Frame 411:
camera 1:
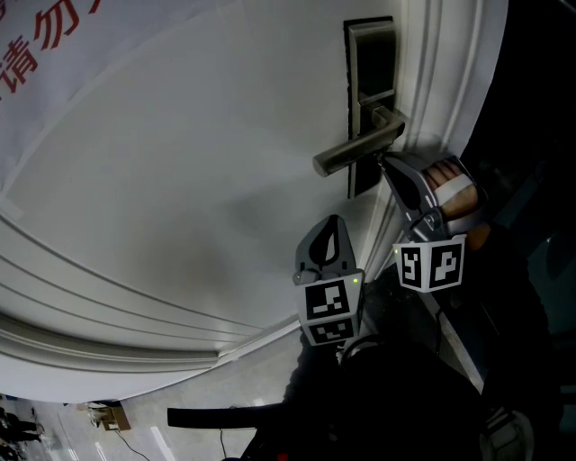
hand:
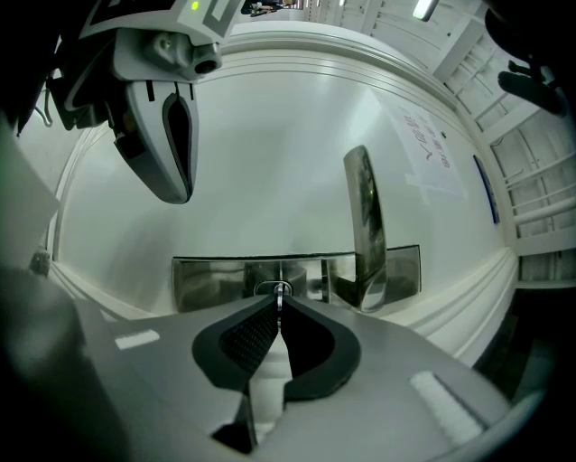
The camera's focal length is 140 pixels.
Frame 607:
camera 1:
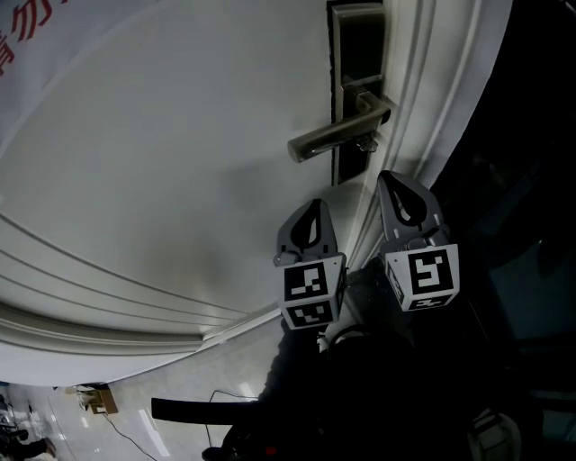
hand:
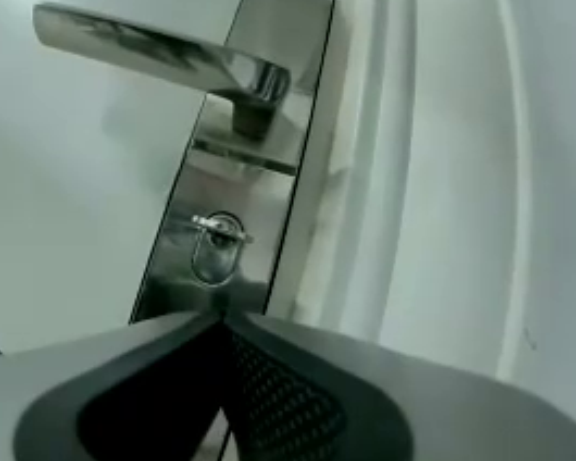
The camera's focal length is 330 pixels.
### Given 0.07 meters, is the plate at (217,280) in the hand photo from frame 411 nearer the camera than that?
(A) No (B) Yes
A

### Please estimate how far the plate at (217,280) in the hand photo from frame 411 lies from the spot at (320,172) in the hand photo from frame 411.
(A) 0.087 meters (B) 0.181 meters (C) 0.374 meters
B

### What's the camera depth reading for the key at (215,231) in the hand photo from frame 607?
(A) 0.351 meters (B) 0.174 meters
B

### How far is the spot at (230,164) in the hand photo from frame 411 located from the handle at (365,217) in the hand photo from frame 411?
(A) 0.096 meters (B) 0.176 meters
B

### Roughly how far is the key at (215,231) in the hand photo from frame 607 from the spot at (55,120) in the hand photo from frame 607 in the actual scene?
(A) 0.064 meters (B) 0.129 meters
B

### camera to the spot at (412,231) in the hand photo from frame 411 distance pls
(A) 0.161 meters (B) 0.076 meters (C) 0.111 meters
A

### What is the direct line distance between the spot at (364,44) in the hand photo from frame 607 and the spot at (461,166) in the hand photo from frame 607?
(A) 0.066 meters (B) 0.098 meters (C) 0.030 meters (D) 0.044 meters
B

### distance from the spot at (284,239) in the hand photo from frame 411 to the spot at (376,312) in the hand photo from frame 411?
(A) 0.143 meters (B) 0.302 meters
A

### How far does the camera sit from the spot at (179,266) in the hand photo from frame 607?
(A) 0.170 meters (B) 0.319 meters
A

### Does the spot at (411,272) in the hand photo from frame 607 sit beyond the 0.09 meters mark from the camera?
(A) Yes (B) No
A

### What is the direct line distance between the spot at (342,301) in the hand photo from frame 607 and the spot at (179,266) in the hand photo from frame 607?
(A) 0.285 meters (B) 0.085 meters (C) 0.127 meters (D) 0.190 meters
B

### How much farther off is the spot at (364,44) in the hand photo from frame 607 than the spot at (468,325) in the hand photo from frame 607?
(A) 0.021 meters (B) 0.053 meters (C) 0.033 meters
C

